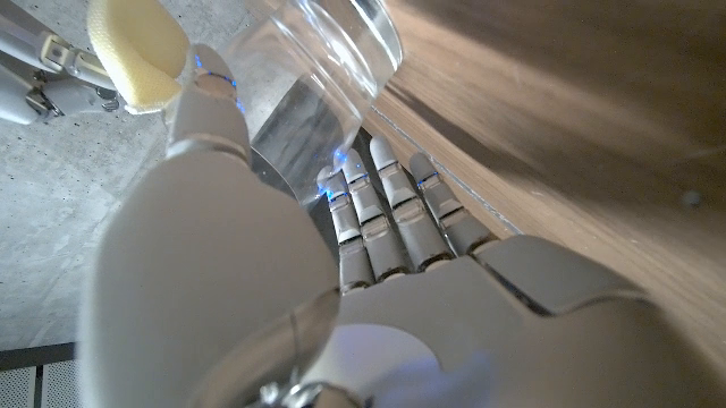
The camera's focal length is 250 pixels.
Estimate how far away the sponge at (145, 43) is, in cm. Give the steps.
Actual size ≈ 7.3 cm
Endpoints: (104, 66), (178, 26)
Size in pixels = √((178 - 104)² + (66 - 26)²) = 84 px
Distance = focal length × actual size / size in pixels = 250 × 7.3 / 84 = 21.7 cm
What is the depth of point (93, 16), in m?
0.193
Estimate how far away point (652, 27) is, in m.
0.049
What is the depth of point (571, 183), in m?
0.108
